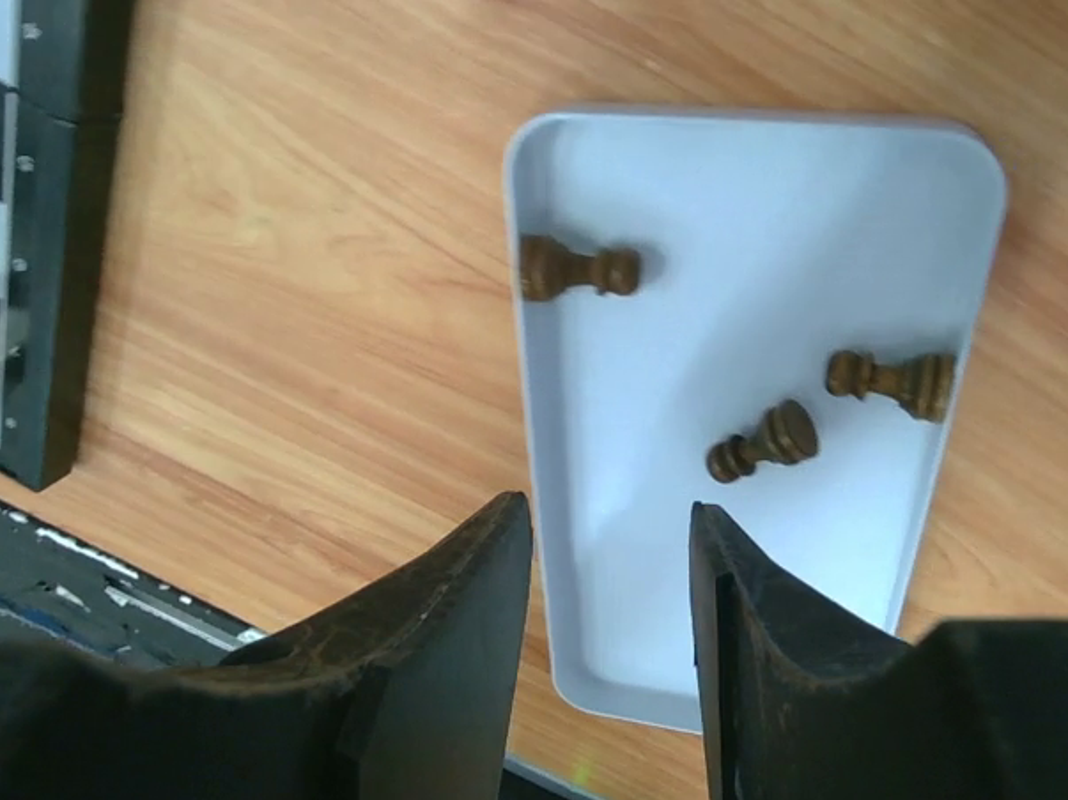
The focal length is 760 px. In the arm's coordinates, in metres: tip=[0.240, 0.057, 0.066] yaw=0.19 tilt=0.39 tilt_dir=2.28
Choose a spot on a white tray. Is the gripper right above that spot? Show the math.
White tray: at (808, 222)
Spot straight below the gripper: (656, 387)
Error right in the picture ≈ 0.033 m
Error up in the picture ≈ 0.045 m
Picture right, in the arm's axes = (cos(yaw), sin(yaw)) = (cos(0.19), sin(0.19)) = (0.982, 0.189)
Picture up, in the arm's axes = (-sin(yaw), cos(yaw)) = (-0.189, 0.982)
Move = error right × picture right + error up × picture up = 0.033 × (0.982, 0.189) + 0.045 × (-0.189, 0.982) = (0.024, 0.050) m
Goal = tip + move = (0.240, 0.057) + (0.024, 0.050) = (0.264, 0.107) m
Distance to move = √(0.024² + 0.050²) = 0.055 m
Lined up (within 0.02 m)? 0.055 ≥ 0.02, so no
